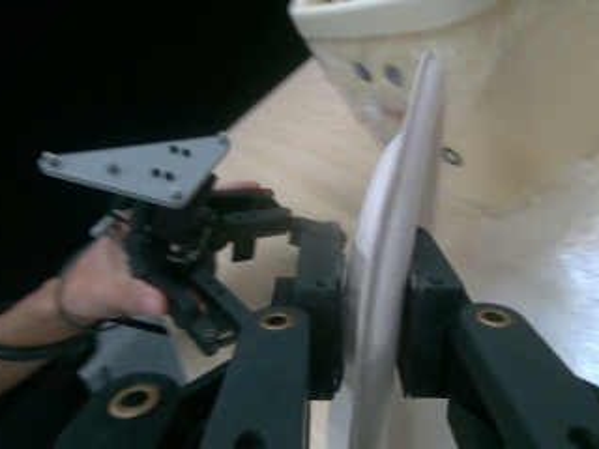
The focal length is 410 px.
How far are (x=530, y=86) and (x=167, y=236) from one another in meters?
0.209

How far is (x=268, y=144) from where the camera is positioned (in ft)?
1.643

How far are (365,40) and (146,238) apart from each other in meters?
0.166

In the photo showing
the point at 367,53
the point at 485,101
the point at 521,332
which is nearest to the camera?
the point at 521,332

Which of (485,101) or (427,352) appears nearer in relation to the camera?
(427,352)

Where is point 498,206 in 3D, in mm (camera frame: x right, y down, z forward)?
(124, -11, 245)

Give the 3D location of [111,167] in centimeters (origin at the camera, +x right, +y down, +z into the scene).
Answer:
(-9.8, -3.0, 21.7)

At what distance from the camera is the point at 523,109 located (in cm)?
19.5

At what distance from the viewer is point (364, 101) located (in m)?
0.246

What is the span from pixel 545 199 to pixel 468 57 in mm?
110

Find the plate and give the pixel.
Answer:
[395, 246]

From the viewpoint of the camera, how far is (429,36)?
0.176 meters

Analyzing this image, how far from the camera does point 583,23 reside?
0.185 m

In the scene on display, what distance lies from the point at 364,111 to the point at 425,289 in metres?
0.194

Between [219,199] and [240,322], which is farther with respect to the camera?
[219,199]

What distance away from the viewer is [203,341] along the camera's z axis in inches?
8.78

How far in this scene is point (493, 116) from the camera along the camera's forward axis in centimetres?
19.6

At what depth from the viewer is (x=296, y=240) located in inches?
11.85
